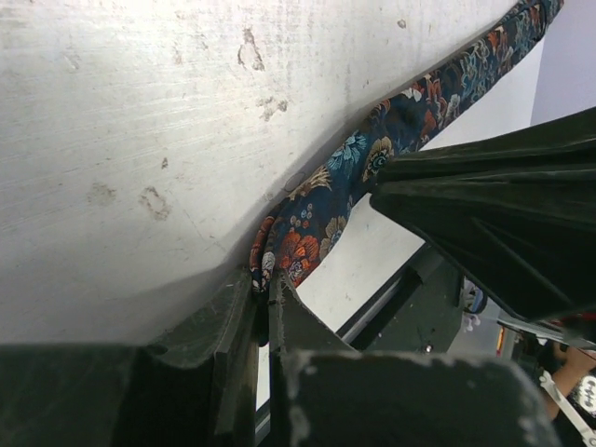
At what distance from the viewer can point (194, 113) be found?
12.0 centimetres

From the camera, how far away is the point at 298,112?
16.1 cm

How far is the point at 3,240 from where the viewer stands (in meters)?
0.084

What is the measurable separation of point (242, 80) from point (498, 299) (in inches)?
5.10

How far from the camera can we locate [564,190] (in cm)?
13.0

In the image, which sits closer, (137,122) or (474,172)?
(137,122)

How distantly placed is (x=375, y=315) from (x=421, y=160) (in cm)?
15.9

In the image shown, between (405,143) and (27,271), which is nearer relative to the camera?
(27,271)

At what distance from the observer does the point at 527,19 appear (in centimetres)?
40.5

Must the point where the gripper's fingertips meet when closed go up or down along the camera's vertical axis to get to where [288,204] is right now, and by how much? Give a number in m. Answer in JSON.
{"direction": "up", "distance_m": 0.026}

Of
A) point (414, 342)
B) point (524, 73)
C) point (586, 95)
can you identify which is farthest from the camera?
point (586, 95)

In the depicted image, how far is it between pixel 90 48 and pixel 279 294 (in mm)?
77

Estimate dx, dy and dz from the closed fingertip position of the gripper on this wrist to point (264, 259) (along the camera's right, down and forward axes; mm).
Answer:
(1, -6, -4)

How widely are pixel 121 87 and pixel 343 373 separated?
0.311ft

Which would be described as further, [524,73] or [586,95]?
[586,95]

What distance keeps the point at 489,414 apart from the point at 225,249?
119 millimetres

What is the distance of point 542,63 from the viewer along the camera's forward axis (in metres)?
0.647

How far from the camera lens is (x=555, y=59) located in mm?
637

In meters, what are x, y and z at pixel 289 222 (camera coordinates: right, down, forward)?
(-0.004, 0.000, 0.154)

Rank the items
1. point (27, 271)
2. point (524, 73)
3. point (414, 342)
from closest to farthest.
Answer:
1. point (27, 271)
2. point (414, 342)
3. point (524, 73)

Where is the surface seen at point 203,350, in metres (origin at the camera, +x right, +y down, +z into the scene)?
(-0.017, 0.023, 0.072)

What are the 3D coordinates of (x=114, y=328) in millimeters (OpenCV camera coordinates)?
(-52, 30, 111)

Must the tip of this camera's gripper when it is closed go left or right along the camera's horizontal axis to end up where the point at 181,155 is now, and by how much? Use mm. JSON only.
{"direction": "left", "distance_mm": 22}

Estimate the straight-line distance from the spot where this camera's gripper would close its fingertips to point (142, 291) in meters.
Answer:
0.046

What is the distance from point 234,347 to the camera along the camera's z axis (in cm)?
7.9

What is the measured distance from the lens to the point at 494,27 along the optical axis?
351 millimetres

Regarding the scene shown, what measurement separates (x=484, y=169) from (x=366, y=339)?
162 millimetres
